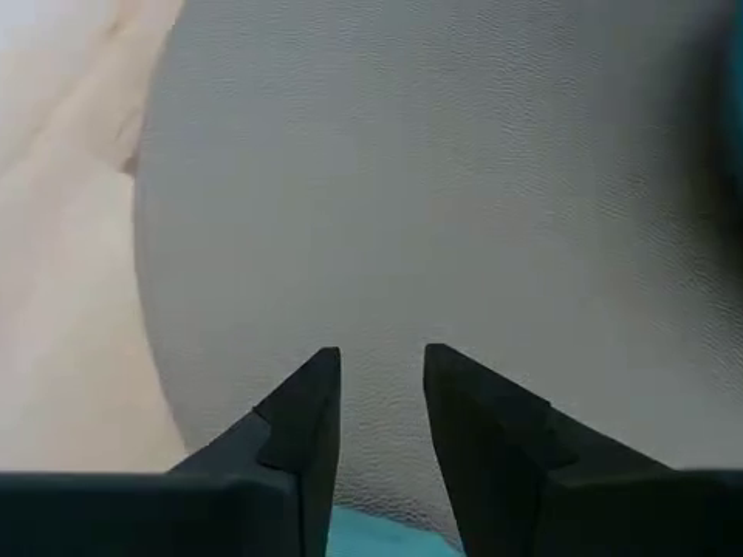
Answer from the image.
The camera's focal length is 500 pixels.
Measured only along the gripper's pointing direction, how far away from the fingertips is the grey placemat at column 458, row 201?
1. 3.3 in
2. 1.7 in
1

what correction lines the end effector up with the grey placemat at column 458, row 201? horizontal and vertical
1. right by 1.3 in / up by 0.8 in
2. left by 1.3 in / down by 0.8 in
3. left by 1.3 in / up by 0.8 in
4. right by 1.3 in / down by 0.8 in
1

